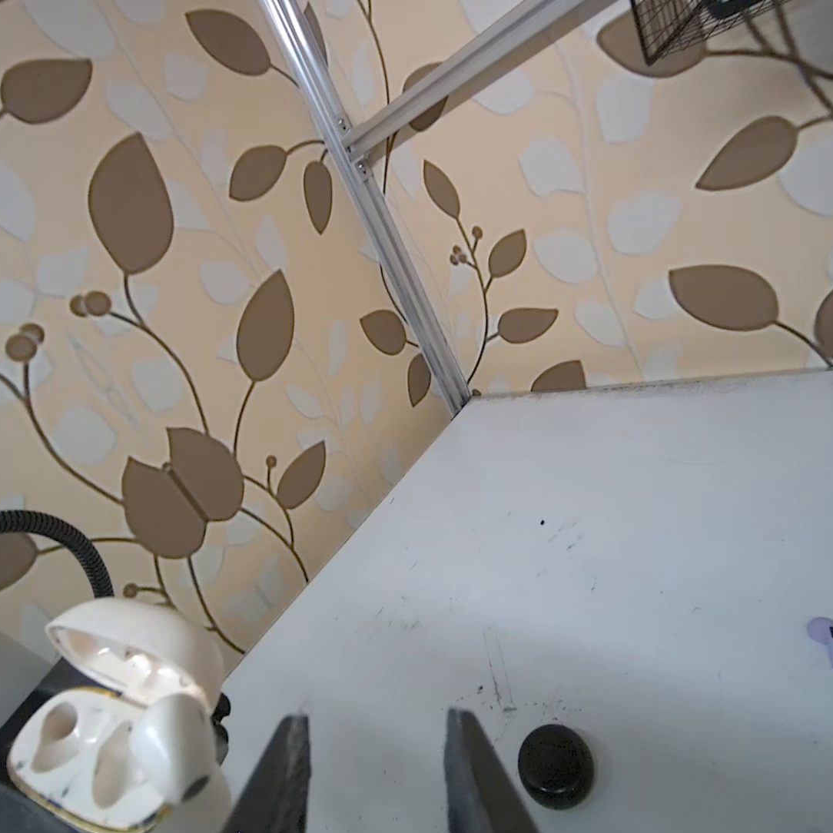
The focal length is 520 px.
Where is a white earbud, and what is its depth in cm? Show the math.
Location: (170, 731)
Edge pixels: (148, 707), (206, 784)
Span in pixels = √((206 − 148)² + (784 − 707)²) = 96 px
True span ≈ 1.9 cm
Distance from the camera = focal length × true span / span in pixels = 520 × 1.9 / 96 = 10.3 cm
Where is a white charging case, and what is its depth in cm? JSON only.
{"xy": [139, 651], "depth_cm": 11.9}
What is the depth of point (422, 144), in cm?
71.6
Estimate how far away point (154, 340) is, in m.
0.632
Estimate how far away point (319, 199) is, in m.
0.780
